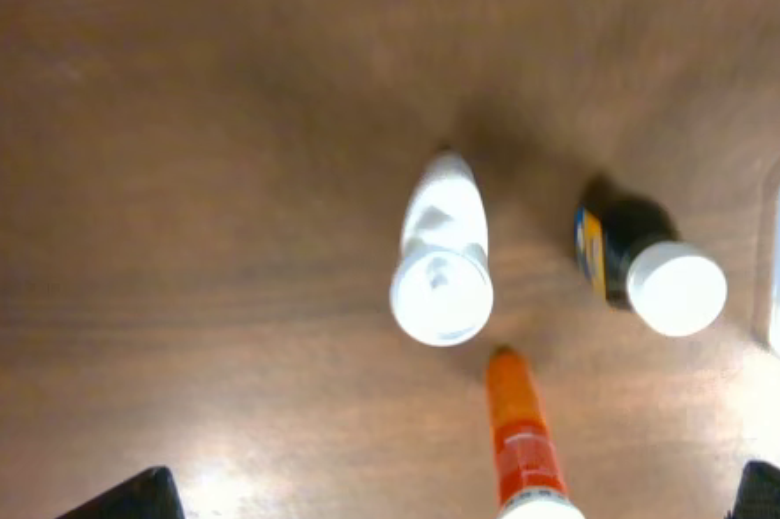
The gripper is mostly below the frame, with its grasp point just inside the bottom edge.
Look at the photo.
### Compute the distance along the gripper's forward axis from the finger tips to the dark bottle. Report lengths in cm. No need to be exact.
11 centimeters.

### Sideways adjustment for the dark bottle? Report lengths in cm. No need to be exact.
Right 7 centimeters.

